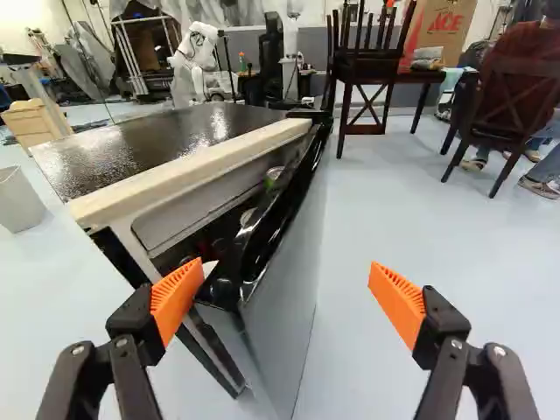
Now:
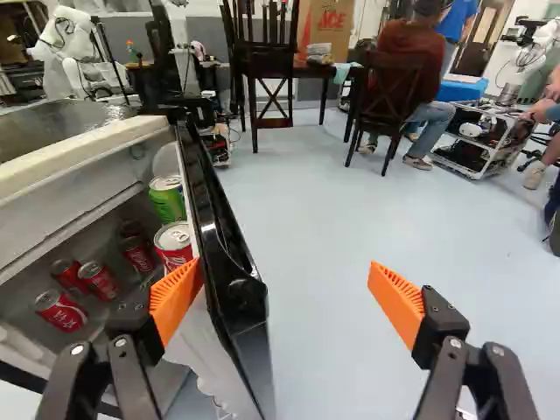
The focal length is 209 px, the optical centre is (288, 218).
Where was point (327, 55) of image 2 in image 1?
[437, 59]
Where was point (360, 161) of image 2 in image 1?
[461, 178]
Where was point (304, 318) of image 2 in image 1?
[385, 339]
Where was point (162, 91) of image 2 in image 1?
[261, 97]
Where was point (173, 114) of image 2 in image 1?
[318, 117]
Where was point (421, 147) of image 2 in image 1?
[547, 170]
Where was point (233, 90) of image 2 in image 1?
[325, 96]
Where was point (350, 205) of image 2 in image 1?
[445, 226]
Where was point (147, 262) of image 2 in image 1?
hidden
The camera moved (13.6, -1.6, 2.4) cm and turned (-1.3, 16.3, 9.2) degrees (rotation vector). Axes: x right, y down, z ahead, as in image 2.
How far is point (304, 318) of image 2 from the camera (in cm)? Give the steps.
In image 1: (385, 339)
Lens distortion: small
Corrected for the turn = (385, 339) rotated by (1.3, -16.3, -9.2) degrees = (334, 311)
Disparity in x = 334 - 304 = 30 px
Pixels from centre = 334 - 288 = 46 px
Depth = (focal length * move right - pixels from centre * move ahead) / disparity = (209 * 13.6 - 46 * 2.4) / 30 = (2842.4 - 110.4) / 30 = 2732 / 30 = 91.1 cm
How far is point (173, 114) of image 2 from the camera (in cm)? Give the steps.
In image 1: (318, 117)
Lens distortion: small
Corrected for the turn = (318, 117) rotated by (1.3, -16.3, -9.2) degrees = (241, 111)
Disparity in x = 241 - 173 = 68 px
Pixels from centre = 241 - 288 = -47 px
Depth = (focal length * move right - pixels from centre * move ahead) / disparity = (209 * 13.6 - (-47) * 2.4) / 68 = (2842.4 - (-112.8)) / 68 = 2955.2 / 68 = 43.5 cm
